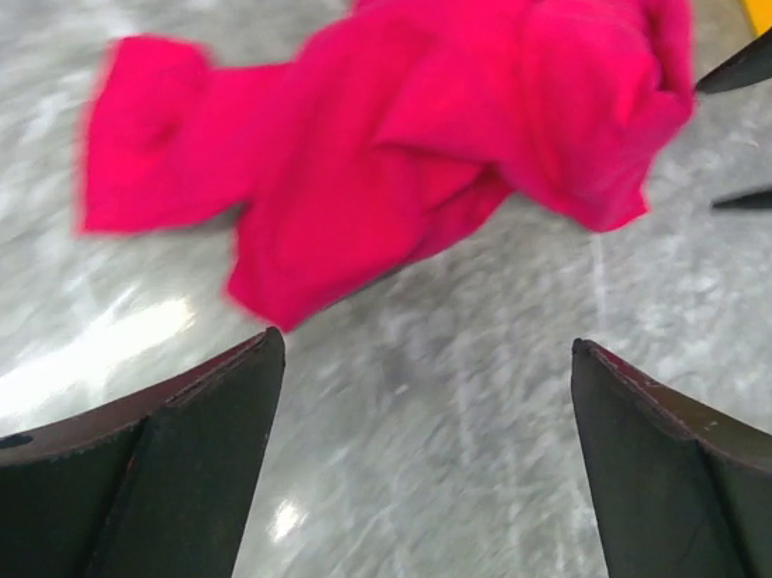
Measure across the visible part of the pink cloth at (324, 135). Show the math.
True size: about 32.4 cm
Opposite edges: (83, 210), (689, 23)
Size in the image = sqrt((689 - 83)^2 + (210 - 23)^2) = 634 px
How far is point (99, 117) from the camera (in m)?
0.269
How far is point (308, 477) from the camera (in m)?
0.291
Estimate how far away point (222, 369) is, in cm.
11.4
